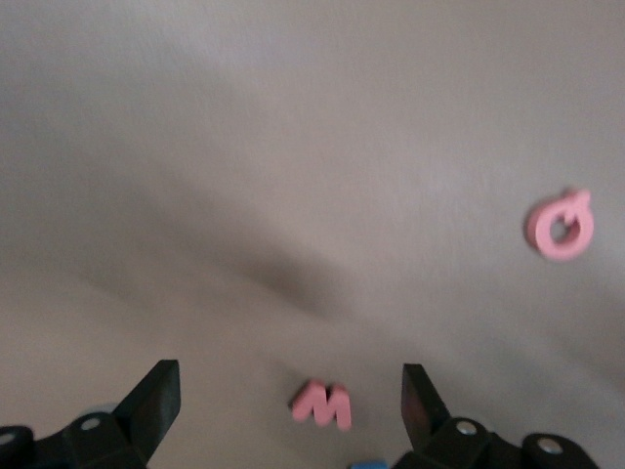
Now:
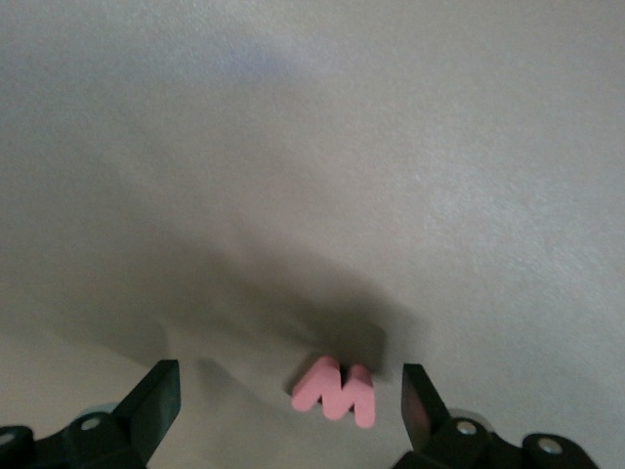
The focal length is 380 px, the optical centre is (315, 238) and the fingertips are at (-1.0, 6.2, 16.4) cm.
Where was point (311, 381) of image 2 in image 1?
[305, 397]
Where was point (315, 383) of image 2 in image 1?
[308, 398]
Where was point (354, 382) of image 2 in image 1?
[335, 396]
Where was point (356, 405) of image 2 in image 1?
[338, 414]
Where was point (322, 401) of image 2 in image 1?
[314, 412]
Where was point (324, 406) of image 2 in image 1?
[315, 416]
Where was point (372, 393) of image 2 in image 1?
[348, 403]
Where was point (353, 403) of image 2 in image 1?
[335, 412]
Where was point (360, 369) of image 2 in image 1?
[340, 387]
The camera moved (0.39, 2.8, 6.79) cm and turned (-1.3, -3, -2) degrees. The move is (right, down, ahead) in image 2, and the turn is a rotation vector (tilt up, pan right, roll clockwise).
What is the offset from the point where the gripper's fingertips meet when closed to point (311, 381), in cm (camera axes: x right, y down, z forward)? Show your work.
Same point in image 1: (305, 397)
Lens distortion: small
Corrected for the turn = (305, 397) rotated by (1.3, 3, 2) degrees = (320, 387)
Disparity in x = 320 - 311 = 9 px, too small to triangulate
Depth by eye ~ 15.0 cm
Right of the camera = (x - centre x) * depth / focal length = (311 - 315) * 15.0 / 380 = -0.2 cm
Down from the camera = (y - centre y) * depth / focal length = (381 - 238) * 15.0 / 380 = 5.6 cm
Offset = (right, down, depth) - fingertips = (-0.2, 5.6, 15.0) - (-1.0, 6.2, 16.4) = (0.8, -0.6, -1.4) cm
Between the fingers? yes
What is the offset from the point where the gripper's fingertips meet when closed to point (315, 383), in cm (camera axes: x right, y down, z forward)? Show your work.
Same point in image 1: (308, 398)
Lens distortion: small
Corrected for the turn = (308, 398) rotated by (1.3, 3, 2) degrees = (322, 388)
Disparity in x = 322 - 315 = 7 px, too small to triangulate
Depth by eye ~ 15.0 cm
Right of the camera = (x - centre x) * depth / focal length = (315 - 315) * 15.0 / 380 = 0.0 cm
Down from the camera = (y - centre y) * depth / focal length = (383 - 238) * 15.0 / 380 = 5.7 cm
Offset = (right, down, depth) - fingertips = (0.0, 5.7, 15.0) - (-1.0, 6.2, 16.4) = (1.0, -0.5, -1.4) cm
Between the fingers? yes
